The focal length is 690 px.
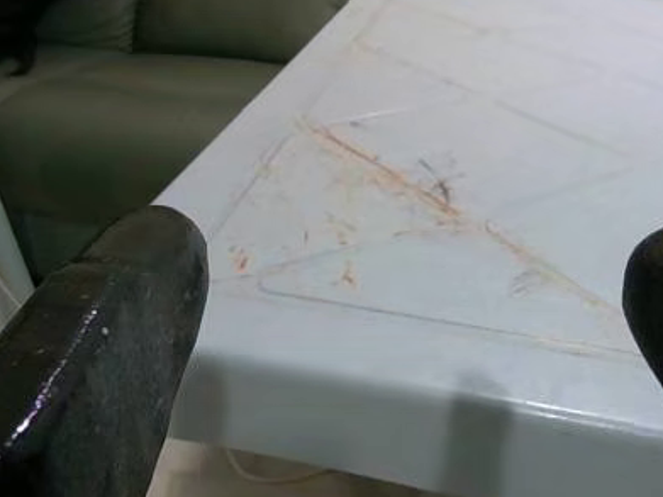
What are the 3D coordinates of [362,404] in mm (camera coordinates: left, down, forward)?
(-9, 47, 210)

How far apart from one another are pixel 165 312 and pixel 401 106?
318 millimetres

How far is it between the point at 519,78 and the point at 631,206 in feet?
0.545

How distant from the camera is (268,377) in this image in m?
0.214

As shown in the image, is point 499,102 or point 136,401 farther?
point 499,102

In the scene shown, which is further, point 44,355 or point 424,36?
point 424,36

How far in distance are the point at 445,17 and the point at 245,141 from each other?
29.9cm

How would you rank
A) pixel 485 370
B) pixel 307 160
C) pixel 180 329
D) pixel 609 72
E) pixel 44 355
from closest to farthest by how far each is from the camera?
1. pixel 44 355
2. pixel 180 329
3. pixel 485 370
4. pixel 307 160
5. pixel 609 72

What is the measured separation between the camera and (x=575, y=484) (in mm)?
203

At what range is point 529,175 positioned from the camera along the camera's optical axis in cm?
31.6

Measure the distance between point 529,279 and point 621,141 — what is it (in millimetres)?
152

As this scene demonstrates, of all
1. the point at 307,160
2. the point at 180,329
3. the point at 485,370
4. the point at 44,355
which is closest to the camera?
the point at 44,355

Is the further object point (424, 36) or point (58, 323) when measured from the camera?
point (424, 36)

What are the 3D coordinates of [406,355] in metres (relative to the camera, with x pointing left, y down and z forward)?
(-0.023, 0.033, 0.214)

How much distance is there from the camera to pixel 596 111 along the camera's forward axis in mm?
389

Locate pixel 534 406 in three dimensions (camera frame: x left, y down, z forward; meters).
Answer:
(-0.059, 0.046, 0.198)

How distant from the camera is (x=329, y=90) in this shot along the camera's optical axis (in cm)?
40.3

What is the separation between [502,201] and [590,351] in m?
0.096

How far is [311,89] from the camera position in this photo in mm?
405

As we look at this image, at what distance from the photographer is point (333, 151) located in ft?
1.084

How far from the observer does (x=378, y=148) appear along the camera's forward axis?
33.6 cm

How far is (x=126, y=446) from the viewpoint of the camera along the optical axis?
0.253ft
